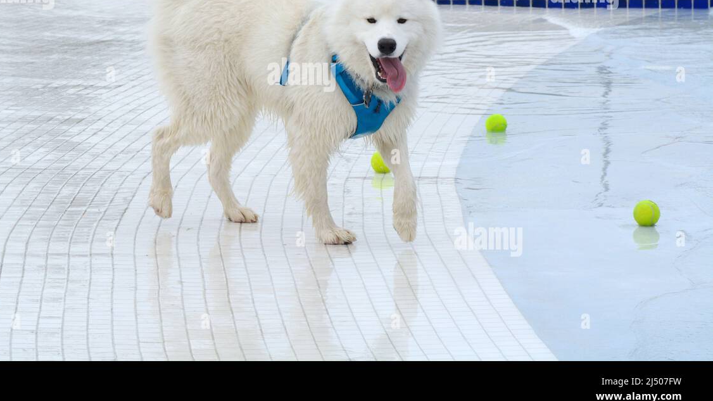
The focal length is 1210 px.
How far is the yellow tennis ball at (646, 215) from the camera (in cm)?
501.6
